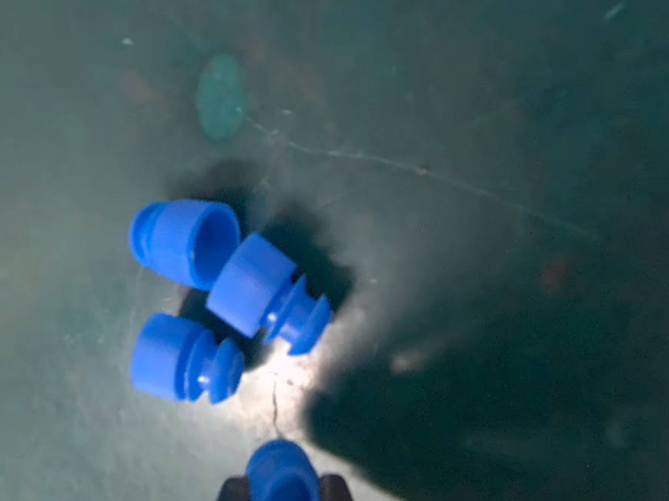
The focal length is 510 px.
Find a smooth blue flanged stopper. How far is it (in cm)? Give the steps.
Location: (255, 296)
Edge pixels: (225, 265), (319, 337)
Size in pixels = sqrt((319 - 225)**2 + (337 - 265)**2) = 118 px
Real size ~ 2.1 cm
Depth = focal length * real size / size in pixels = 510 * 2.1 / 118 = 9.1 cm
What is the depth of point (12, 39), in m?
0.129
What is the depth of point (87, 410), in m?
0.141
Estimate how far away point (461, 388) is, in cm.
9.2
